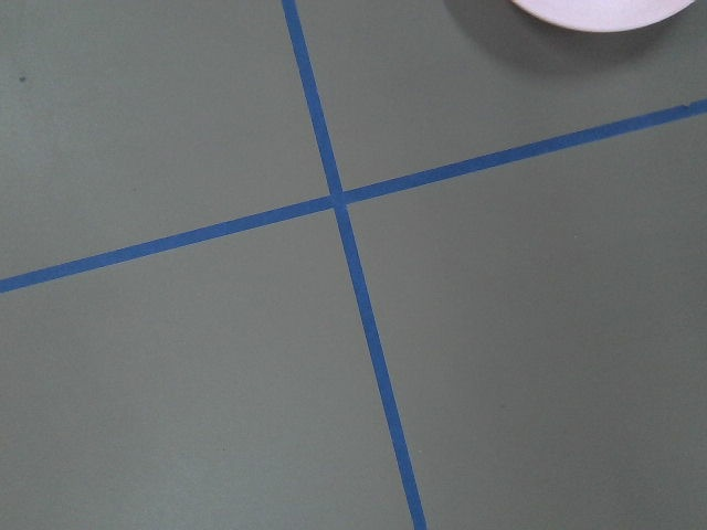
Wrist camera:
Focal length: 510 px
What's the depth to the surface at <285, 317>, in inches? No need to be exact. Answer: Roughly 16in from the viewpoint.
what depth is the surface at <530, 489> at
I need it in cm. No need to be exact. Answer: Maybe 40cm.
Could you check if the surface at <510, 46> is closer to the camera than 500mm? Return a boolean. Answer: True
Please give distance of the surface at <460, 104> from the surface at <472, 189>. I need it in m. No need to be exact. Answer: Looks like 0.07m.
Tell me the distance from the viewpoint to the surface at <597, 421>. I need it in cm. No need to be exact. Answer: Depth: 40cm.
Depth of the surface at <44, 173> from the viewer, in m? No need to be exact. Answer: About 0.41m.
